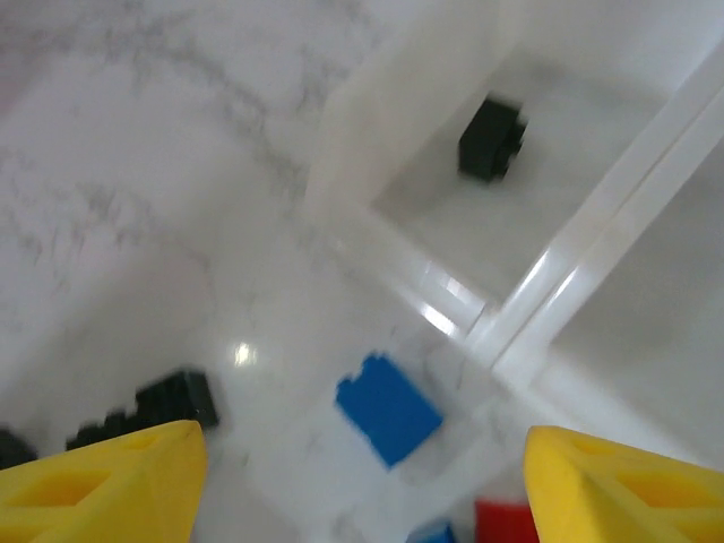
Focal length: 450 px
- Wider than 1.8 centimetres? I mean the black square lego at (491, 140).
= Yes.
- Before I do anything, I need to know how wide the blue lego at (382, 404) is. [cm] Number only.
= 3.9
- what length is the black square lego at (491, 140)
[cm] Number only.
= 4.0
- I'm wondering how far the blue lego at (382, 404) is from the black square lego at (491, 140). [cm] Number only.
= 13.9
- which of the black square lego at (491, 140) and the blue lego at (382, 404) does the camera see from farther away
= black square lego
